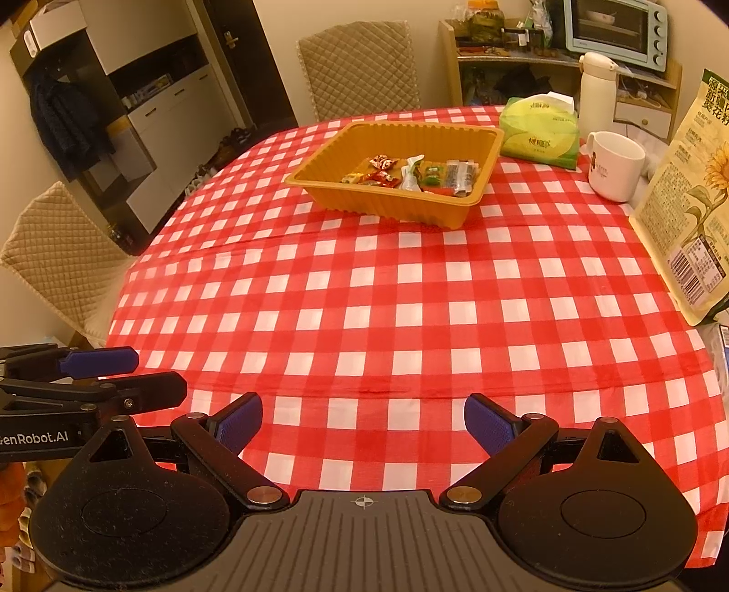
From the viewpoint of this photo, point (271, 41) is one hundred ten centimetres away.
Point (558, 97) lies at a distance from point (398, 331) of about forty-four centimetres.
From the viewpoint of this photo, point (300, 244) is forty-five centimetres away.
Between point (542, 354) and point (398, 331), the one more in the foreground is point (542, 354).
